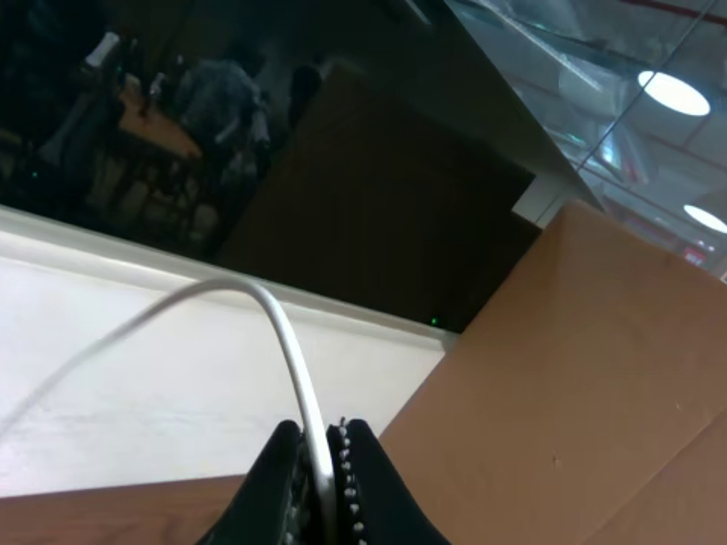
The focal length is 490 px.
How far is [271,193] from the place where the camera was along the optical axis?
25.74 inches

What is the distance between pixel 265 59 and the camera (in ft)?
1.796

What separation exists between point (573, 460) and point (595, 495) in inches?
2.47

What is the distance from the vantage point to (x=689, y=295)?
2.763 ft

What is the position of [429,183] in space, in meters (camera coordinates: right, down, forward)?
(0.108, -0.149, 0.838)

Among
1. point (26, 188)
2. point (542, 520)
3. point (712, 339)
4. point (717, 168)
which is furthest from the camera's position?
point (717, 168)

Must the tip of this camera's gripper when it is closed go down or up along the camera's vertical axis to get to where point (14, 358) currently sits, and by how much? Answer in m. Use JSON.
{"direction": "down", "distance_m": 0.058}

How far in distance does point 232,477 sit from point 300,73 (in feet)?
2.329

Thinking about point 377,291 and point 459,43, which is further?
point 377,291

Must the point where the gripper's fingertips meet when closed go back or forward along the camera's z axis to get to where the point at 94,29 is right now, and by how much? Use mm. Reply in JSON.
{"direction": "forward", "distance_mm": 335}

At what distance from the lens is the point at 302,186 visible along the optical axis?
680 mm

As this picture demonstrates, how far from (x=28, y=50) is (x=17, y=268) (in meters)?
0.200

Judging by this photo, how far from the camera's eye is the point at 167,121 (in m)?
0.518

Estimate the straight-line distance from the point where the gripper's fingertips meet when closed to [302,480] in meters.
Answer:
0.018

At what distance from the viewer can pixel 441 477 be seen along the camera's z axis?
1.050m

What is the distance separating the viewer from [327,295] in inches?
33.10

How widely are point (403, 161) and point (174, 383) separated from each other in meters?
0.472

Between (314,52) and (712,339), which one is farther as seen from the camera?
(712,339)

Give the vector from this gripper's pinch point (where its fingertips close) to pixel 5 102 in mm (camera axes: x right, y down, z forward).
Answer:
(-317, -189, 324)

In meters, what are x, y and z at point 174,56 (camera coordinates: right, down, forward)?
(-0.193, -0.221, 0.487)

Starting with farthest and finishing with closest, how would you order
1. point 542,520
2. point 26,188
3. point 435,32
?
1. point 542,520
2. point 435,32
3. point 26,188

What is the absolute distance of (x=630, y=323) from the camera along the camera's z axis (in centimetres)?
88.7

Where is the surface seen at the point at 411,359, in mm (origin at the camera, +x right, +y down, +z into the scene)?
(96, 180, 1031)

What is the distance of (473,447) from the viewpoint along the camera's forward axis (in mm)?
1022

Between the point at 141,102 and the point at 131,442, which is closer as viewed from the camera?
the point at 141,102

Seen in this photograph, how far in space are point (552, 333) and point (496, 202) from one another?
0.274 m

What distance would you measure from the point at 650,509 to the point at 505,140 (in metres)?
0.656
